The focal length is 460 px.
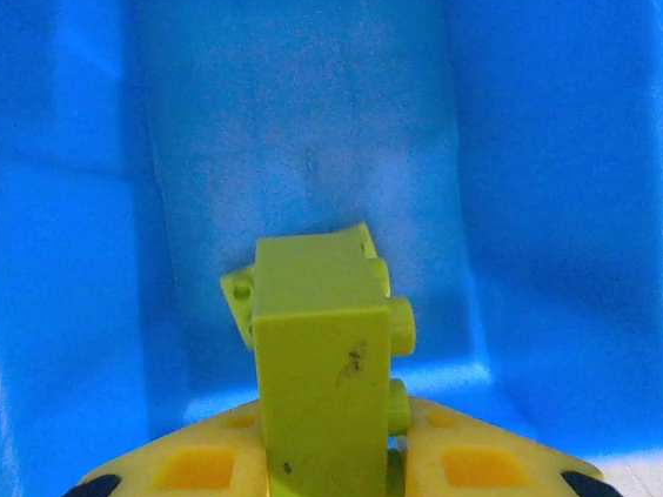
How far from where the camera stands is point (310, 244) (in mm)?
88

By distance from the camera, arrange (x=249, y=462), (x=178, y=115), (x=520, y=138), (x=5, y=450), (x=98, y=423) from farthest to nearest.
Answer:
(x=178, y=115) → (x=520, y=138) → (x=98, y=423) → (x=5, y=450) → (x=249, y=462)

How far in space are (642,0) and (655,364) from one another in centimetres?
7.8

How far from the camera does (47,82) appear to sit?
0.394 feet

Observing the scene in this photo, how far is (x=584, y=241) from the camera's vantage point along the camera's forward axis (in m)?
0.121

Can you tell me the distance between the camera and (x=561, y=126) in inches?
4.95

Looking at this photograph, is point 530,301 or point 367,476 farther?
point 530,301

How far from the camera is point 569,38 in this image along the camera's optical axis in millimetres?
118

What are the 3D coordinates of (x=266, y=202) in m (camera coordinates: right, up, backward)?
(-0.027, 0.019, -0.195)

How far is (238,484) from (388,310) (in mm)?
31

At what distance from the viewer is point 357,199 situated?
0.649 ft

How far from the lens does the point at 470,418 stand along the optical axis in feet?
0.258

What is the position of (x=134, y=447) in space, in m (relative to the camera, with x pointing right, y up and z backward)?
(-0.061, -0.062, -0.142)

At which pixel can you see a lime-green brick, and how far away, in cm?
[323,368], 6.6 cm

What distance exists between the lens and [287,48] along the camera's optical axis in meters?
0.192

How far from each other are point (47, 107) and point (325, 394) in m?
0.106

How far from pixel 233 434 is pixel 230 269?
12.5cm

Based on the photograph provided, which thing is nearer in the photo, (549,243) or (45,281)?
(45,281)
